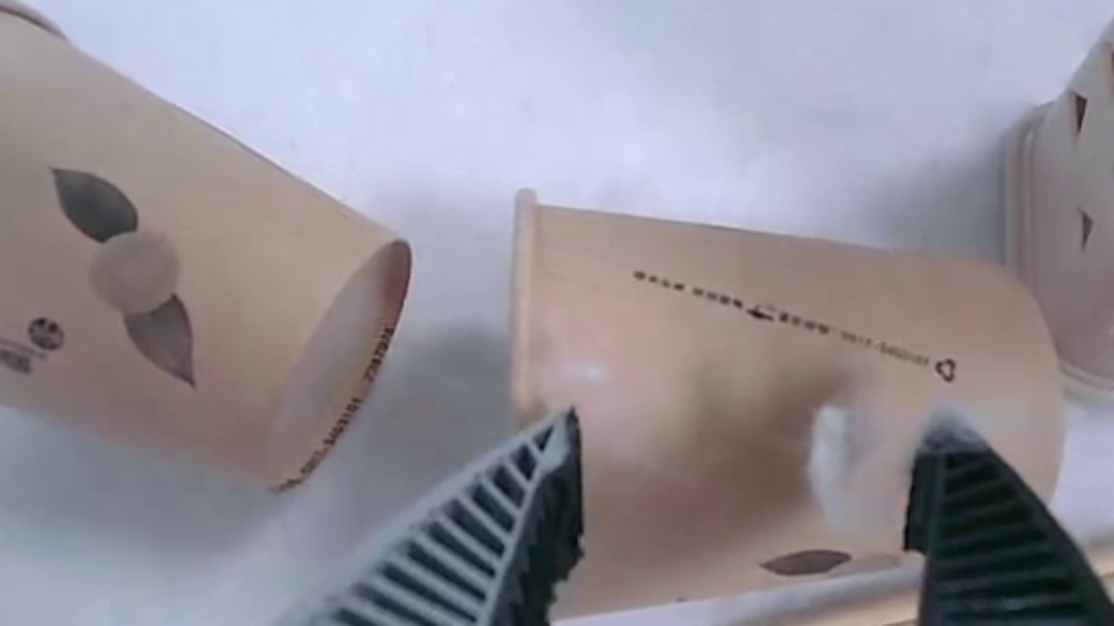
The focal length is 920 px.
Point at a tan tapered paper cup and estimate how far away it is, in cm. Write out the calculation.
Location: (186, 302)
Endpoints: (38, 413), (215, 129)
Size in the image = sqrt((215 - 38)**2 + (413 - 129)**2) = 335 px
Real size ~ 5.5 cm
Depth = focal length * real size / size in the image = 920 * 5.5 / 335 = 15.1 cm
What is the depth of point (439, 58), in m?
0.226
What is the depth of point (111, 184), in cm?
14.7
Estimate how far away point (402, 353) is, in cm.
20.1
